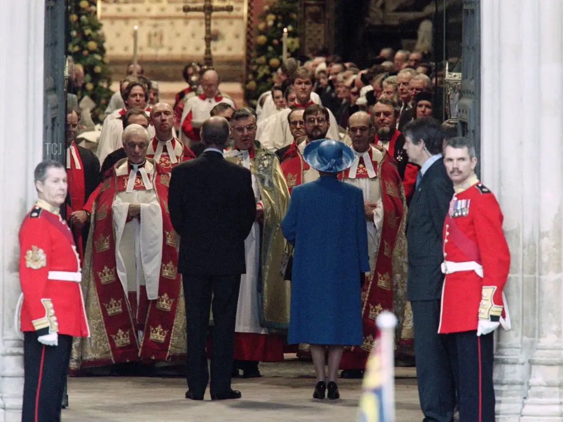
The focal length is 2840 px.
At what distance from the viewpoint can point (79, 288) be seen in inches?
623

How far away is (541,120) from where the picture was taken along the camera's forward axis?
54.9 ft

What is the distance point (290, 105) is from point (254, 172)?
5.84 m

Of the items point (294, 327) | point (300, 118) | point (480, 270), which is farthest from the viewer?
point (300, 118)

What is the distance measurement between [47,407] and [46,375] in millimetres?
180

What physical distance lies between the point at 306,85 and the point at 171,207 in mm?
7287

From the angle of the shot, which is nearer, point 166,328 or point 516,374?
point 516,374

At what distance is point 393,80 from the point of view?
27496 mm

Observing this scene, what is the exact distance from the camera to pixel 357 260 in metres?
20.1

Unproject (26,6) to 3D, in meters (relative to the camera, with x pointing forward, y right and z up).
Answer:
(16.94, -1.52, 1.22)

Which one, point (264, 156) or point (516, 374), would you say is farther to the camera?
point (264, 156)

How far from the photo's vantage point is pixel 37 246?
15475 mm

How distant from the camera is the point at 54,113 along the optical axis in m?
18.2

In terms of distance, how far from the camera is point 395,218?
22.8 meters

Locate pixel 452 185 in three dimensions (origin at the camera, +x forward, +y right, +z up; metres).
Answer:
(16.86, 1.01, 0.15)

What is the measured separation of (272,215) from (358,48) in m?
16.4

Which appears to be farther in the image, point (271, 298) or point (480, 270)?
point (271, 298)

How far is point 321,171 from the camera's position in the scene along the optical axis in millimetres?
20077

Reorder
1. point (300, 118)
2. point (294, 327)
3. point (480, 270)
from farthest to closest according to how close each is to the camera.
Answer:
point (300, 118), point (294, 327), point (480, 270)

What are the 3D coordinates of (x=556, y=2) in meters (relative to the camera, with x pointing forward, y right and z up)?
(16.74, 1.62, 1.23)

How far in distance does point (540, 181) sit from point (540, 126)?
325 millimetres

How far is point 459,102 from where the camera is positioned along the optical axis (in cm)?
1829

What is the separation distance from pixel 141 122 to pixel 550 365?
802 centimetres
